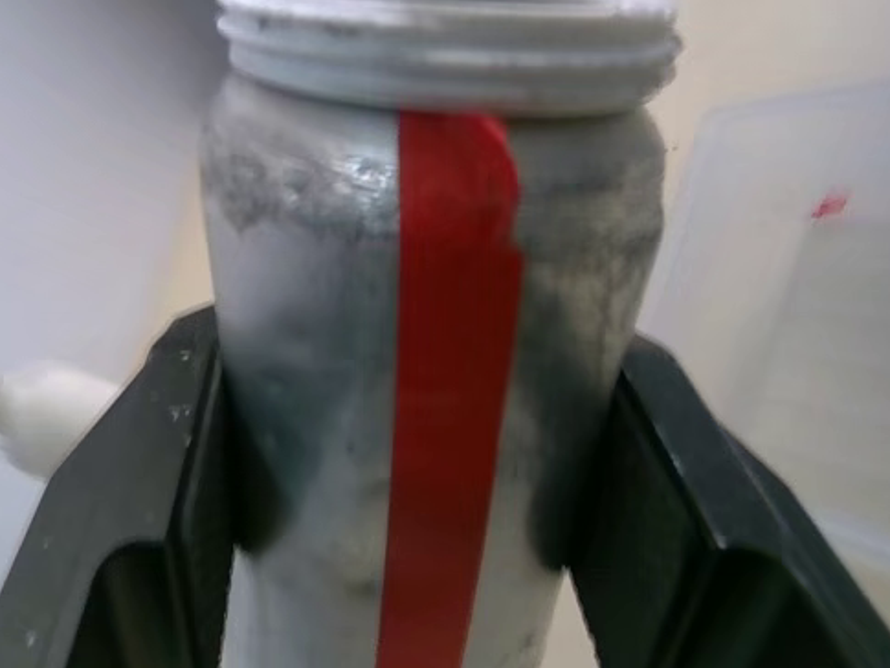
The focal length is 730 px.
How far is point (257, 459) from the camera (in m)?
0.073
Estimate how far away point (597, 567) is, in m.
0.076
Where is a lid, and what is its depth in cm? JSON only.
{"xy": [371, 32], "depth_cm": 5.6}
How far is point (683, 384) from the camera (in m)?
0.071
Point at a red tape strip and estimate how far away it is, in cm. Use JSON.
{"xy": [461, 267], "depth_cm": 5.8}
